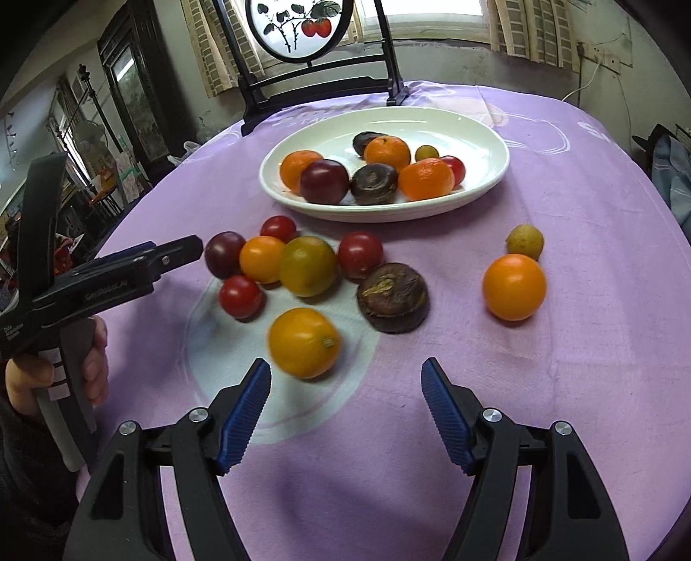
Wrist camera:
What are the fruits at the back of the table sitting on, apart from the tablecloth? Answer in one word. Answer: Plate
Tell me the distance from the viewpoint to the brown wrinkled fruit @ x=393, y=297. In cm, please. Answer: 14.0 cm
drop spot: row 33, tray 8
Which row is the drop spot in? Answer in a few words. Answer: Row 33
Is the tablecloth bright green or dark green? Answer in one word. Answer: Purple
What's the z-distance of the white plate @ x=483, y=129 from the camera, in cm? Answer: 22.8 cm
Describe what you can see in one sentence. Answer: Your gripper's two blue-tipped fingers point toward a table where round red, orange and dark fruits or vegetables are scattered in front of a dish holding more of them, while a hand holds another black gripper at the left.
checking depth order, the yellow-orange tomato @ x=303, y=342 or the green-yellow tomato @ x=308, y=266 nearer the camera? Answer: the yellow-orange tomato
